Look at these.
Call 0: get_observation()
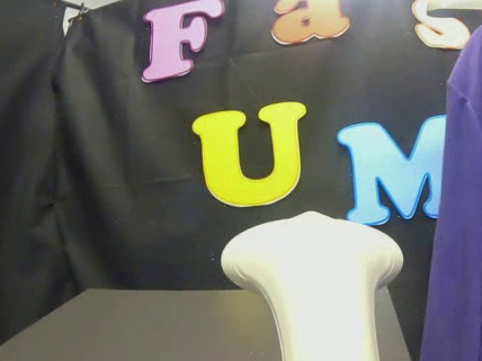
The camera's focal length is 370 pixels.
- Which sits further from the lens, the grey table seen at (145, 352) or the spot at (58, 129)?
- The spot at (58, 129)
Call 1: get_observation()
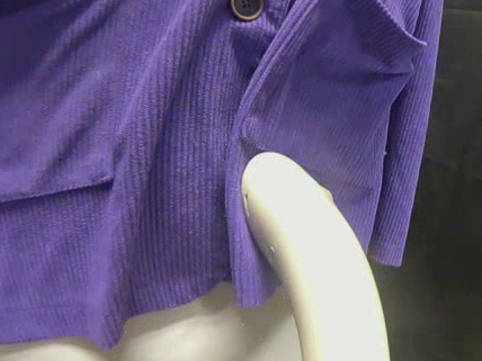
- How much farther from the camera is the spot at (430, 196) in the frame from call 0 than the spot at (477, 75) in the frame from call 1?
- 35.8 cm
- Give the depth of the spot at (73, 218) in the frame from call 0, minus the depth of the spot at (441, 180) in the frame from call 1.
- 43.8 cm
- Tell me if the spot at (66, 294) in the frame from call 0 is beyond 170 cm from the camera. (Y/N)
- N
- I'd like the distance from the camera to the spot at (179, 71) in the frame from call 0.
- 103.6 cm
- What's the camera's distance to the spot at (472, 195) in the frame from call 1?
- 53.4 cm
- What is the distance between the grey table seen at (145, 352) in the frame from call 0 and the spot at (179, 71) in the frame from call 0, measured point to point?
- 89.1 cm
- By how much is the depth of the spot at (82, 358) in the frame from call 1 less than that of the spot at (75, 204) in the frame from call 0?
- 86.9 cm
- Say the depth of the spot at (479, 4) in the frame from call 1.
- 49.9 cm
